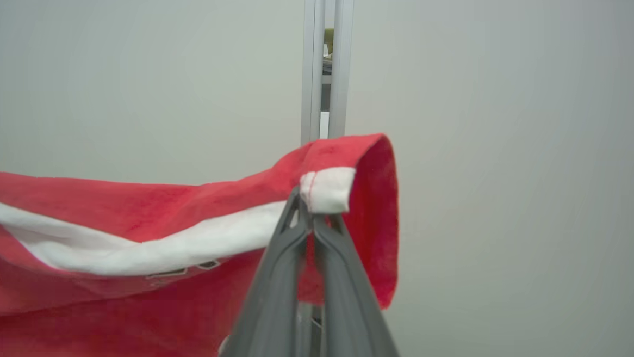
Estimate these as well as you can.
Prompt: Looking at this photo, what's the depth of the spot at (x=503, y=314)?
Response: 53.7 cm

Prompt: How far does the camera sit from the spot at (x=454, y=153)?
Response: 49.0 cm

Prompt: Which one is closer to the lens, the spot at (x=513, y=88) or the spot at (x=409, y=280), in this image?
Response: the spot at (x=513, y=88)

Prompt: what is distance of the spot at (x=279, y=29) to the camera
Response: 49.2 cm

